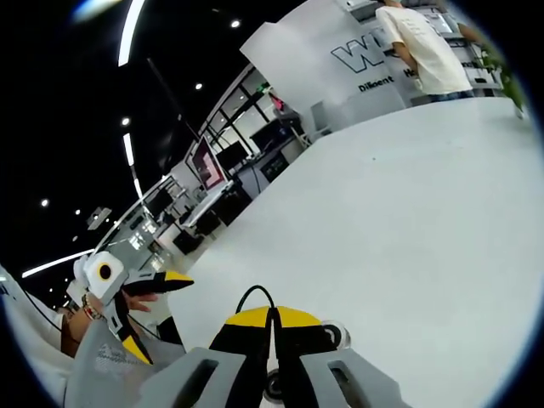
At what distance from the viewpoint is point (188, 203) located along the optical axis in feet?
14.501

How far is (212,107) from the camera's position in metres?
3.337

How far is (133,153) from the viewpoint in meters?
2.545

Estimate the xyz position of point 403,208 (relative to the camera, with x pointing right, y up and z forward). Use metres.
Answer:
(0.198, 0.016, 0.223)

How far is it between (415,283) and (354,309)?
7.2 centimetres

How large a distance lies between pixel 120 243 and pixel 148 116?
11.730 ft

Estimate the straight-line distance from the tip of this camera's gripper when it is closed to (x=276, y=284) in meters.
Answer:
0.150

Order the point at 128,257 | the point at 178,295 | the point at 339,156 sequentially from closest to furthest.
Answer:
the point at 178,295 < the point at 339,156 < the point at 128,257

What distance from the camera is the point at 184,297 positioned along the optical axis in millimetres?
406

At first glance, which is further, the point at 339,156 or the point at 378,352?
the point at 339,156

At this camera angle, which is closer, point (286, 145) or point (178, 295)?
point (178, 295)

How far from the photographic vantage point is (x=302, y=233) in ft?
1.120

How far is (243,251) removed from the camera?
426 mm

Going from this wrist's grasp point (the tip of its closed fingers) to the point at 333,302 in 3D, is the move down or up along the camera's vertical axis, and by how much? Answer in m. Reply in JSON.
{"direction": "down", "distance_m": 0.036}

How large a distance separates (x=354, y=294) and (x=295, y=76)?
8.409 ft

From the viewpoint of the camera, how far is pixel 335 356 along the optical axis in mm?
50

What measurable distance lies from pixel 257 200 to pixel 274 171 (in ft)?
5.211

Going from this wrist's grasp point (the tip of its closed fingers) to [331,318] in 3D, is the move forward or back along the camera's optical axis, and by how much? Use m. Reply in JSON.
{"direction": "forward", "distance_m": 0.045}

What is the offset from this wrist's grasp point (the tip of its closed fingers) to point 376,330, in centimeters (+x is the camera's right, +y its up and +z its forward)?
(9.5, -4.5, 0.2)

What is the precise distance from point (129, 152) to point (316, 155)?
3.265 m

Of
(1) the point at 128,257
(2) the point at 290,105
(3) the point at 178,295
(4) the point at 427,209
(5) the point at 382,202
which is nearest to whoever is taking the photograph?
(4) the point at 427,209

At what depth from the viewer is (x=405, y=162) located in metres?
0.304

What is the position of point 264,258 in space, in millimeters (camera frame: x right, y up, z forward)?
(-18, -79, 347)

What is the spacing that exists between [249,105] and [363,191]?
388.4cm

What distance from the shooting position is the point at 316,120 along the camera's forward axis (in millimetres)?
2051

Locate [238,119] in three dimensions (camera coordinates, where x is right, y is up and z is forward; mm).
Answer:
(-822, 2309, 3662)

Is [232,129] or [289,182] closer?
[289,182]
